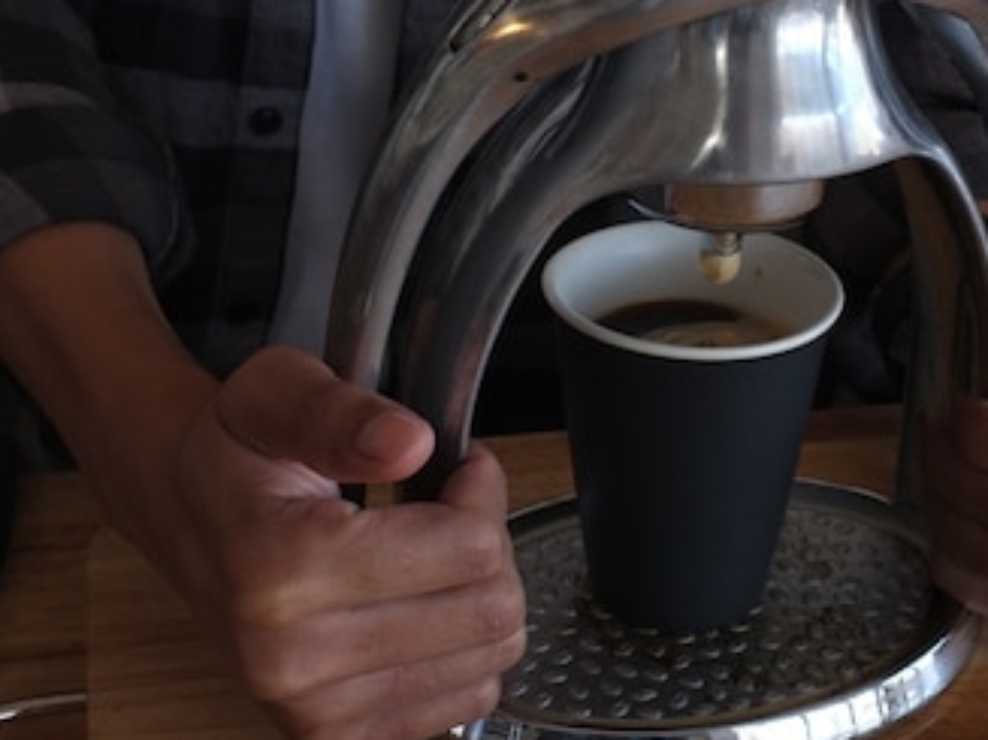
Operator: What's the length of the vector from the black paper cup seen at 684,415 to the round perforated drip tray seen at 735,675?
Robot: About 9.1cm
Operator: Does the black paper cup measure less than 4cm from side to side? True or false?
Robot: False
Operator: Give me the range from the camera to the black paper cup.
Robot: About 89.5cm
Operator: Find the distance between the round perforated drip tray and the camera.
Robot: About 93.1cm
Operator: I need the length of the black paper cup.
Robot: About 12.2cm
